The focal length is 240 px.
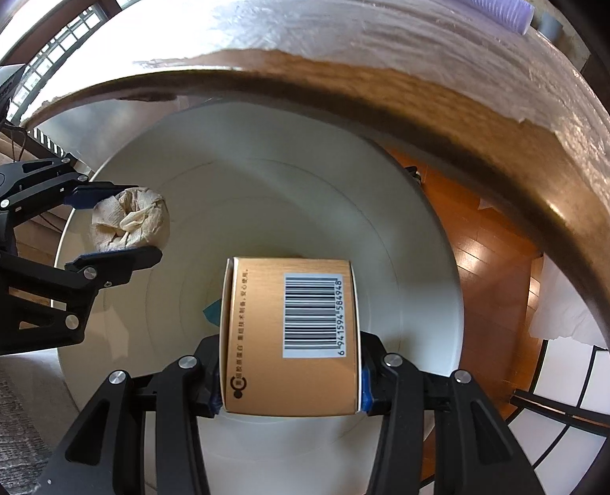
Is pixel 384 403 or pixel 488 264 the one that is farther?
pixel 488 264

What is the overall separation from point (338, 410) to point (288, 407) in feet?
0.05

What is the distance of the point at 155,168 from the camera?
0.454ft

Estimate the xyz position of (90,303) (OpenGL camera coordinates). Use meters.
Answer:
(-0.097, -0.024, -0.077)

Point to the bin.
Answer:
(342, 189)

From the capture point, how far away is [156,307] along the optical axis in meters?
0.17

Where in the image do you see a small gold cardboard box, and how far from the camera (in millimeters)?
(291,335), 72 millimeters

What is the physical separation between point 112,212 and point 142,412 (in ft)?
0.34

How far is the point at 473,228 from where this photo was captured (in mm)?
833

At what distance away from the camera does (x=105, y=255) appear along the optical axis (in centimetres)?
9.0

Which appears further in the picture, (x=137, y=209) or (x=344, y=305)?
(x=137, y=209)

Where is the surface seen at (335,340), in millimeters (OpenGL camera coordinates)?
(10, -29, -71)

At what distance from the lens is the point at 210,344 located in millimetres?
84

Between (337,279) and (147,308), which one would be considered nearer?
(337,279)

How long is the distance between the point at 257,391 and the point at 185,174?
14.4 centimetres

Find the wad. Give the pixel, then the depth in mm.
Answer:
(130, 221), 106 mm

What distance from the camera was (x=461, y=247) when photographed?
819mm

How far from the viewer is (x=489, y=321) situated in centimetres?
72.0

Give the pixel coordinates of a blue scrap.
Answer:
[212,310]

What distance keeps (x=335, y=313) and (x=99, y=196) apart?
14.7 cm

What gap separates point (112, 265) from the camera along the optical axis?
0.308 ft
